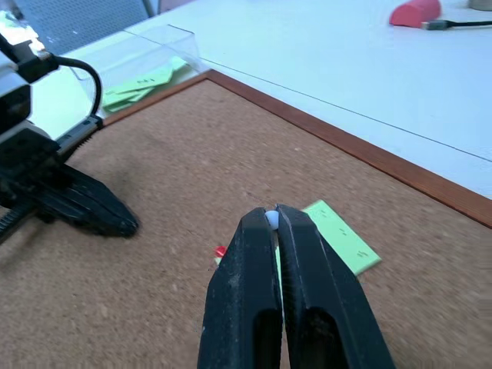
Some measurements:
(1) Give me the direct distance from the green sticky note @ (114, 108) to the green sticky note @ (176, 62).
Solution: approx. 4 in
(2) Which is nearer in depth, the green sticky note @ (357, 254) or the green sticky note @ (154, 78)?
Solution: the green sticky note @ (357, 254)
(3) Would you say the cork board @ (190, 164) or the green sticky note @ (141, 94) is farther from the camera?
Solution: the green sticky note
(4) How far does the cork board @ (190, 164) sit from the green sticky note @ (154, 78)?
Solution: approx. 8 in
